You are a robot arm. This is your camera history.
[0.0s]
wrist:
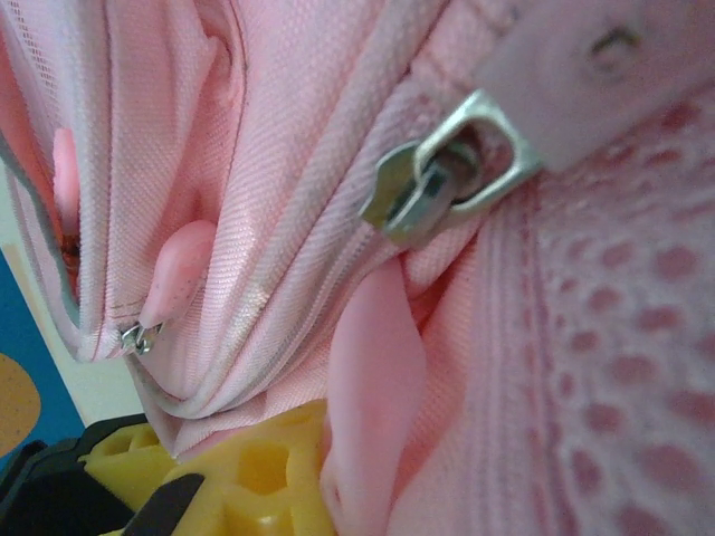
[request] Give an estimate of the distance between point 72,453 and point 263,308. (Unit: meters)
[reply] 0.129 m.
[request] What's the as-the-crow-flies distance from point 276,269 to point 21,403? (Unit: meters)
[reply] 0.692 m.
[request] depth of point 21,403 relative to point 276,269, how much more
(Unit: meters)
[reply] 0.502 m.
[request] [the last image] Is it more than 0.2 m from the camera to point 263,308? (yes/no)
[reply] No.
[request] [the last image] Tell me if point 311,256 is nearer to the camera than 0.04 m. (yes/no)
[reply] No.
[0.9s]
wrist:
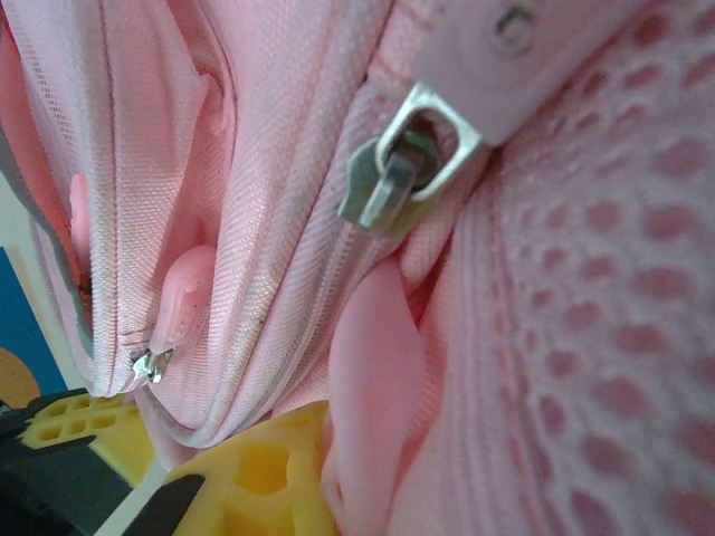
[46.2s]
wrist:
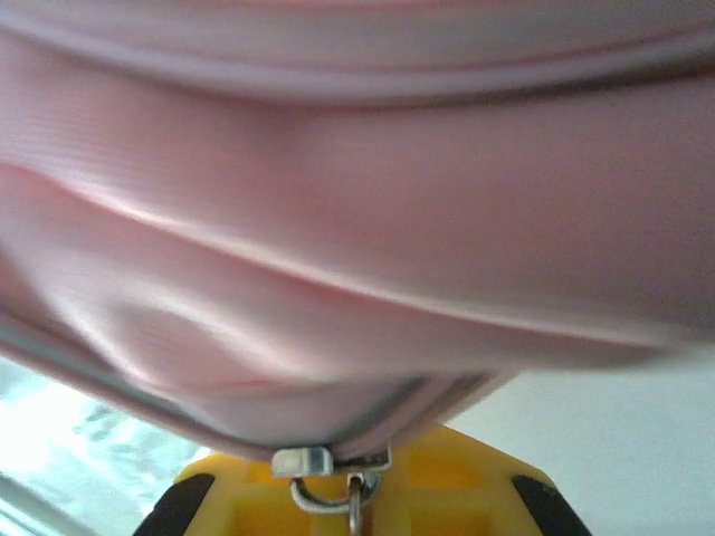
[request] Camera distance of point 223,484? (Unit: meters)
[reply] 0.061 m.
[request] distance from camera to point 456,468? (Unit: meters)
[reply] 0.070 m.
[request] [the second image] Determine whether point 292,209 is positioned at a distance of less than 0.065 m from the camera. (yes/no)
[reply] No.
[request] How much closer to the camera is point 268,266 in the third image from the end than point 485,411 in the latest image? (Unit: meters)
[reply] 0.047 m.
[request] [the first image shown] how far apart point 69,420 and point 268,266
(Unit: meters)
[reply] 0.697 m.
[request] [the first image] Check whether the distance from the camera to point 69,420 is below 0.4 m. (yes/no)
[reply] No.
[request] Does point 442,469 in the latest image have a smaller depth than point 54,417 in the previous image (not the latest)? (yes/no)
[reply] Yes.
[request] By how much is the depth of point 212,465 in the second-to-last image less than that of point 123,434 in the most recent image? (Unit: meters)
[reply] 0.132 m.
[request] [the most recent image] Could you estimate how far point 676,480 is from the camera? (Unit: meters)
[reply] 0.126 m.
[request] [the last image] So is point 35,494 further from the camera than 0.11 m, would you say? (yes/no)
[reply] Yes.
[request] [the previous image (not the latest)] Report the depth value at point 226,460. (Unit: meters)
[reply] 0.067 m.
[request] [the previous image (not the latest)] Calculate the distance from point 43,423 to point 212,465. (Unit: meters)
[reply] 0.208 m.
